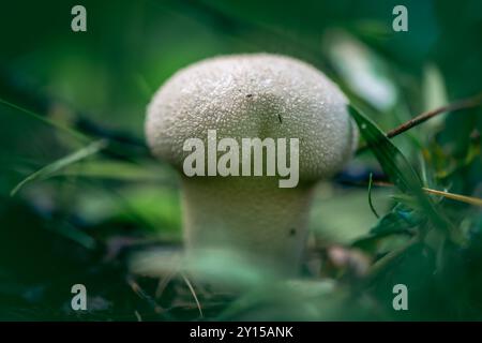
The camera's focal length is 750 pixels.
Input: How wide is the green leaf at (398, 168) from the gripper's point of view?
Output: 0.6 centimetres
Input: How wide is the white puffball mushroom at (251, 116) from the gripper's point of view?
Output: 5.4 centimetres
